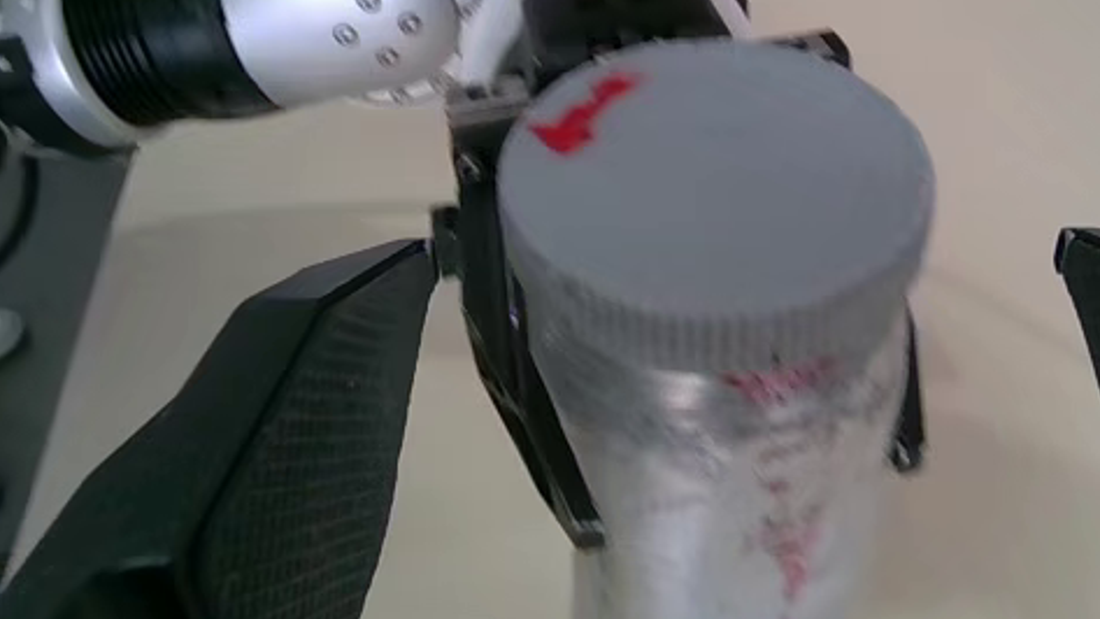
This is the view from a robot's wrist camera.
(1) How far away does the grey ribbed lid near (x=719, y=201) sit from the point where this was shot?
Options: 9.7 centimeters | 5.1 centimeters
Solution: 9.7 centimeters
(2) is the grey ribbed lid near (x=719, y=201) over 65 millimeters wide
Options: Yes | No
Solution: No
